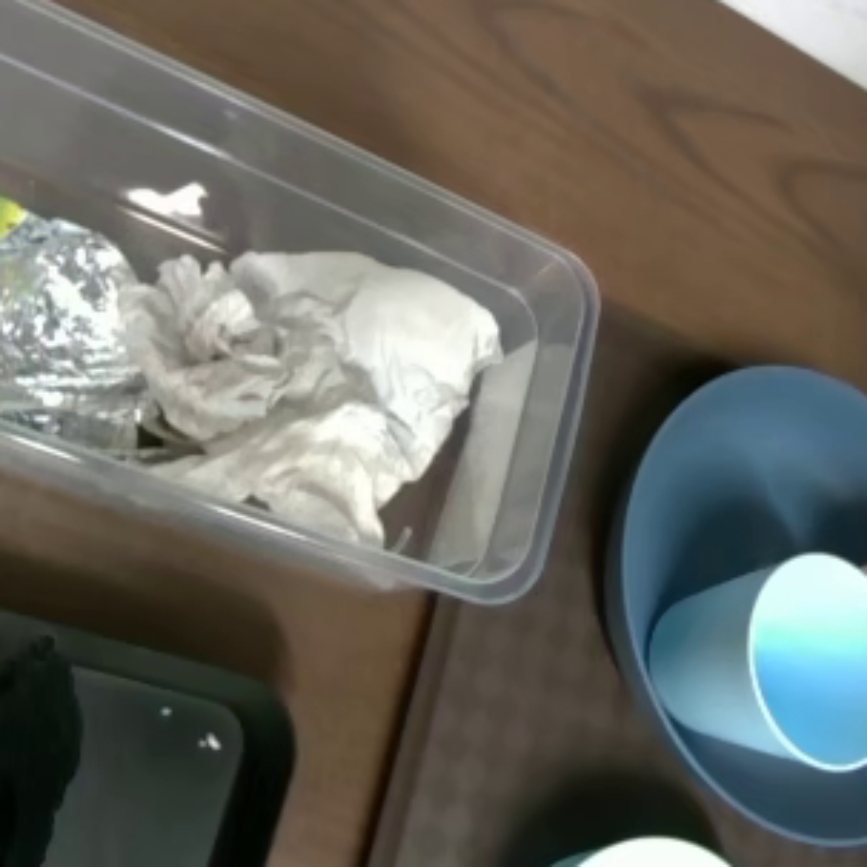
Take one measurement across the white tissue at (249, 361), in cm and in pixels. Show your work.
Real span: about 13.3 cm
Opposite edges: (124, 320), (450, 429)
Apparent span = sqrt((450 - 124)^2 + (429 - 320)^2) = 344 px
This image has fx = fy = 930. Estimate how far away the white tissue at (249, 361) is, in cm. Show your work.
Depth = focal length * real span / apparent span = 930 * 13.3 / 344 = 36.0 cm
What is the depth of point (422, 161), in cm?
45.0
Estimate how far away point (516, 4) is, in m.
0.508
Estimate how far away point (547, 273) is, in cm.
34.8
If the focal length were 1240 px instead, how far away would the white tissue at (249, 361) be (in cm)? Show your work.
Depth = focal length * real span / apparent span = 1240 * 13.3 / 344 = 47.9 cm
